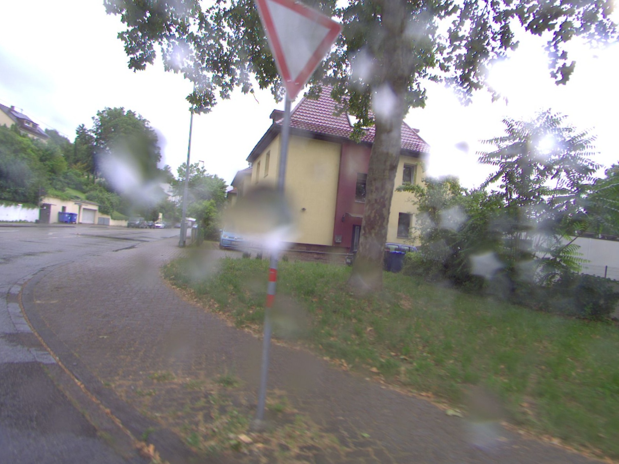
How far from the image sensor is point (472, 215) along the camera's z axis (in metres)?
11.3

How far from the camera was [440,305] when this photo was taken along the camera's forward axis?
7.59 meters

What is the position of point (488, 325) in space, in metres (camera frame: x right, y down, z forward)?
(2.96, 1.49, 6.20)

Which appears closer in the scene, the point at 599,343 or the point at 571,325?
the point at 599,343

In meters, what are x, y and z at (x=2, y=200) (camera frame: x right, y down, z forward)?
(-25.64, -2.56, 32.66)

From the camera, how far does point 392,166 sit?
7202 mm

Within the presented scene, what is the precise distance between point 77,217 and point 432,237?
175 ft

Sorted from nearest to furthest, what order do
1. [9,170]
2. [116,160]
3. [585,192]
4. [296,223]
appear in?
1. [585,192]
2. [296,223]
3. [9,170]
4. [116,160]

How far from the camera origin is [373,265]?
7443 millimetres

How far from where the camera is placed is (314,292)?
7304mm

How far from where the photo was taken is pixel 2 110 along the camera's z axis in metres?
79.4

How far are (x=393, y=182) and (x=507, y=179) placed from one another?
18.3 feet

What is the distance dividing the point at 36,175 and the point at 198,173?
15.4 meters

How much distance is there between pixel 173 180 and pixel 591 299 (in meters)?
36.4

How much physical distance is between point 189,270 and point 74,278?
2.57 metres

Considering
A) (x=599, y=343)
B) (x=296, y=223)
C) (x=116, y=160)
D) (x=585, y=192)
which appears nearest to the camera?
(x=599, y=343)

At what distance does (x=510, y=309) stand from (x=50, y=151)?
184 feet

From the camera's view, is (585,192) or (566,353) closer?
(566,353)

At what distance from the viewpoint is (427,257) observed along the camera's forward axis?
12.0 m

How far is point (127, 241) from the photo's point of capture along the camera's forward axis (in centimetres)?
2284

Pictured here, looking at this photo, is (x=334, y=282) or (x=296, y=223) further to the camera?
(x=296, y=223)

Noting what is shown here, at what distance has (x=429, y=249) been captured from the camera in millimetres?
13689

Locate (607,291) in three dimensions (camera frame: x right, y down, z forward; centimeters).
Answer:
(673, 130, 840)
